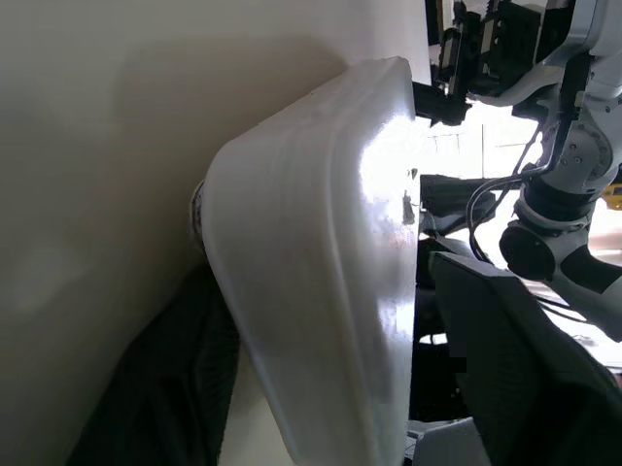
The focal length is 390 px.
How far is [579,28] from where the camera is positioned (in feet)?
0.650

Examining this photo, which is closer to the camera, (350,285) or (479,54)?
(350,285)

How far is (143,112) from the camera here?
0.075 meters

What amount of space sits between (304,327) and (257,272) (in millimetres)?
13

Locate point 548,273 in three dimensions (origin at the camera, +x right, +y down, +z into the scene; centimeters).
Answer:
(22.5, 3.7, 36.0)

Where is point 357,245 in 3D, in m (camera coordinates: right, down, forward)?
(0.008, 0.002, 0.063)

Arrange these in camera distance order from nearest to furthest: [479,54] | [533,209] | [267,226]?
1. [267,226]
2. [479,54]
3. [533,209]

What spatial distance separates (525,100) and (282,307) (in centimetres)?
26.9

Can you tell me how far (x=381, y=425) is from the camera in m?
0.079

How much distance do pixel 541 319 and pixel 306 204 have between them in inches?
1.81

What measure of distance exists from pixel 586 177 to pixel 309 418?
302 millimetres

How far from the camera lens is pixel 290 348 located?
0.073 metres

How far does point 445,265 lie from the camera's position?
0.328ft

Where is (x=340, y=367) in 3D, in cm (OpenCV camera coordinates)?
(0.5, 2.5, 7.0)

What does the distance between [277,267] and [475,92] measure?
0.784 feet

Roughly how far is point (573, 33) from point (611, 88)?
0.062 metres

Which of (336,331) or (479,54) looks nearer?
(336,331)

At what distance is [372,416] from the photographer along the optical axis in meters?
0.076

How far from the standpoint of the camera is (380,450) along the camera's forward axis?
0.266 ft

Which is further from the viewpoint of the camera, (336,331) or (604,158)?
(604,158)

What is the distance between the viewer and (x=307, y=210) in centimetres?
6.1

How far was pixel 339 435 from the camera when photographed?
8.0 cm

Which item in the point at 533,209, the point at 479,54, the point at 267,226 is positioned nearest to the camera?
the point at 267,226
